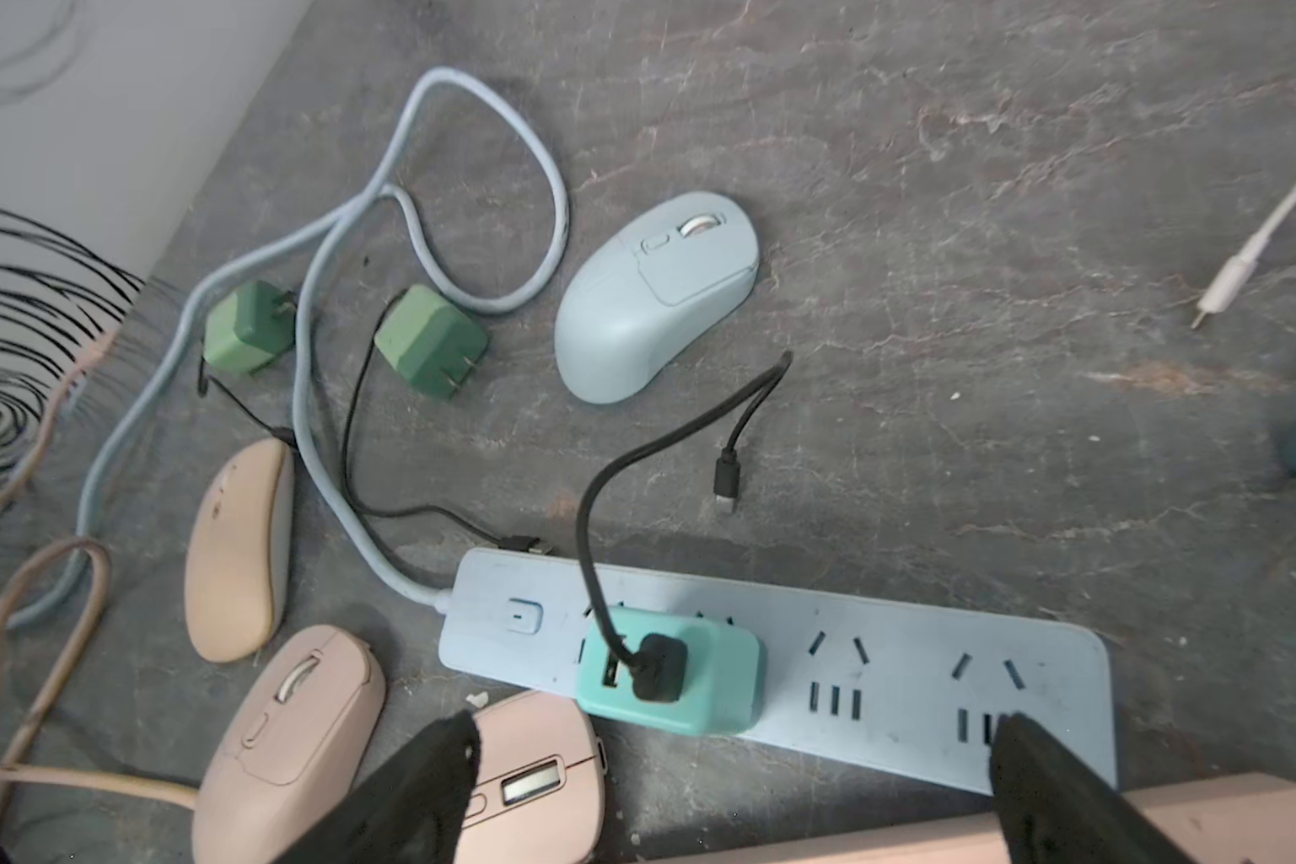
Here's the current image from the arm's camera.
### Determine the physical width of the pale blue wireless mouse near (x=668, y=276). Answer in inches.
2.1 inches

